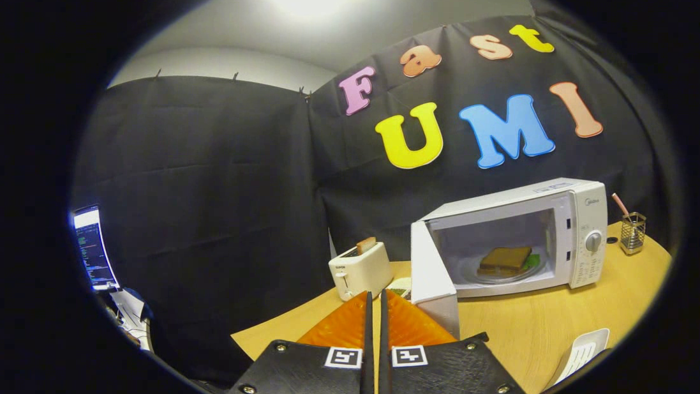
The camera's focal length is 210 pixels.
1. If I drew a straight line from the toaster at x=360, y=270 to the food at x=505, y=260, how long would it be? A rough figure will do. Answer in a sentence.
As the crow flies, the toaster at x=360, y=270 to the food at x=505, y=260 is 39 cm.
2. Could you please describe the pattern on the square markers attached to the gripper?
Black and white blocky pattern
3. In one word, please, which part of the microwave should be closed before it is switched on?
Door
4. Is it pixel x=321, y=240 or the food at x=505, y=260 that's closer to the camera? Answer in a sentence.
Checking pixel x=321, y=240 against the food at x=505, y=260, the one with less depth is the food at x=505, y=260.
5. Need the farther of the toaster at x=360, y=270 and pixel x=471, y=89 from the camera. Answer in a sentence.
Of the pair the toaster at x=360, y=270 and pixel x=471, y=89, the one farther out is pixel x=471, y=89.
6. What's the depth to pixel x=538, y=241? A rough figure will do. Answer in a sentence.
In this image, the depth of pixel x=538, y=241 is roughly 35 cm.
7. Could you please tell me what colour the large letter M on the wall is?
Blue
